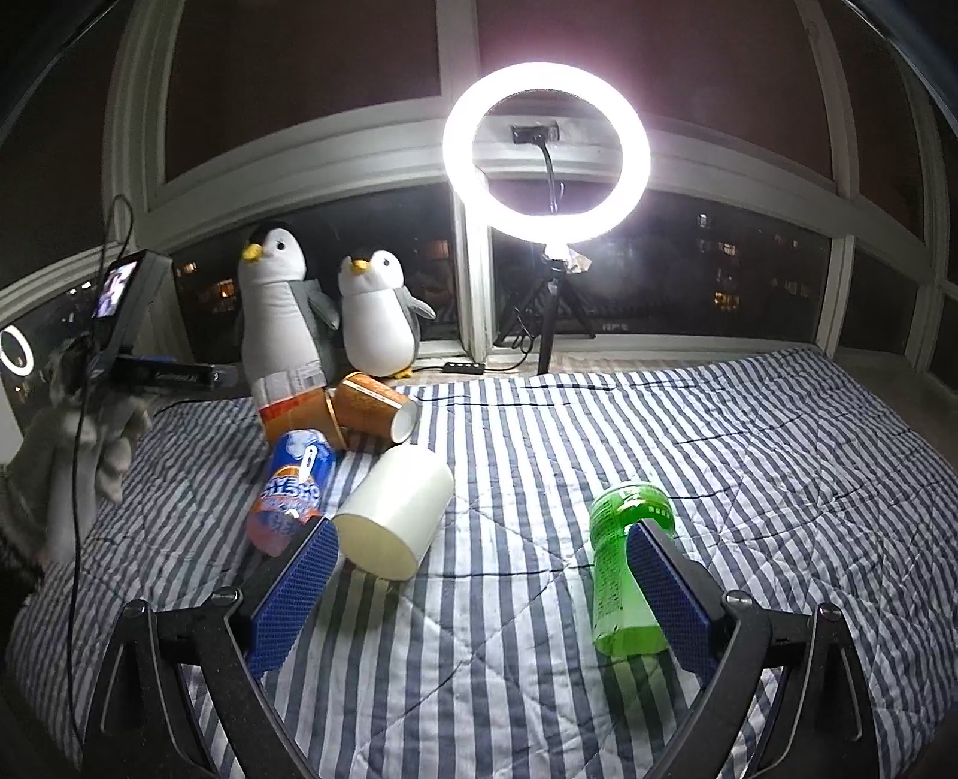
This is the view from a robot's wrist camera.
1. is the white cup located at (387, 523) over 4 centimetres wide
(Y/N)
Y.
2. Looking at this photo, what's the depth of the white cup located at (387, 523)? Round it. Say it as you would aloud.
Twenty-three centimetres.
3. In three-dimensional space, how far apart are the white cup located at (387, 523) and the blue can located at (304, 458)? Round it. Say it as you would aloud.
Thirteen centimetres.
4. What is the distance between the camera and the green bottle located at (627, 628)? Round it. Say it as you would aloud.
Seventeen centimetres.
